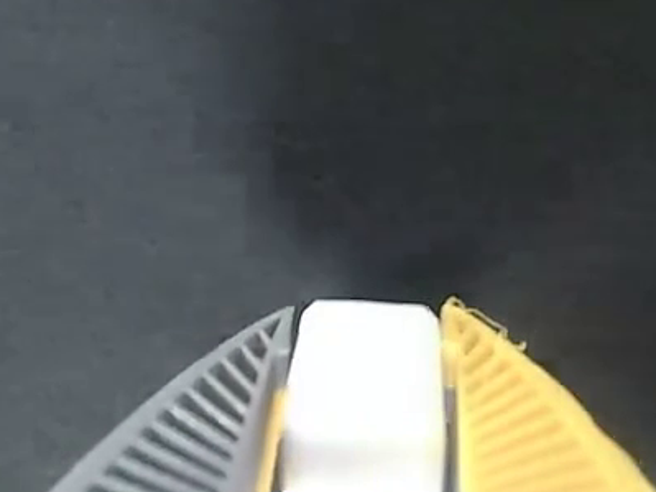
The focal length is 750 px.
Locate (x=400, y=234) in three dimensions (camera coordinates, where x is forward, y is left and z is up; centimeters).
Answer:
(13.7, -1.3, 0.2)

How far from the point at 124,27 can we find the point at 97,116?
0.054ft

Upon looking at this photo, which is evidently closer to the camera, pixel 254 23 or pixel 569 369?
pixel 254 23

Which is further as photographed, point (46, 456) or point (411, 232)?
point (46, 456)

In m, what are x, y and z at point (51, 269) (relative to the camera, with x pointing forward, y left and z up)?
(0.145, 0.052, -0.004)

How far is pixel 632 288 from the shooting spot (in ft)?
0.46

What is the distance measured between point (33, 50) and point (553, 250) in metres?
0.10

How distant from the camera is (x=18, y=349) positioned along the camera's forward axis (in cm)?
15.2

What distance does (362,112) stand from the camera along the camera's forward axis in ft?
0.42

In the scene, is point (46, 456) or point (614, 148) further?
point (46, 456)

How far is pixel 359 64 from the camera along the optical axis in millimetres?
126

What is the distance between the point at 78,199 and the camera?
13.9 centimetres

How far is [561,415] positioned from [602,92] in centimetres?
5.6

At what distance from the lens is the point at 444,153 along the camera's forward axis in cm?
13.1

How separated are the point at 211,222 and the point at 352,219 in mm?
26

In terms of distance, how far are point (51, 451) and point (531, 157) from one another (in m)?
0.12

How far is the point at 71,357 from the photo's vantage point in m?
0.15

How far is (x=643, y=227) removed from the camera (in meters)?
0.13

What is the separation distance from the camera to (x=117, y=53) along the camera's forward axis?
0.13 meters

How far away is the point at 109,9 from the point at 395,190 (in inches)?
2.26

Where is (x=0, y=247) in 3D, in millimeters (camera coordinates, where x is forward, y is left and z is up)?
(144, 61, 0)
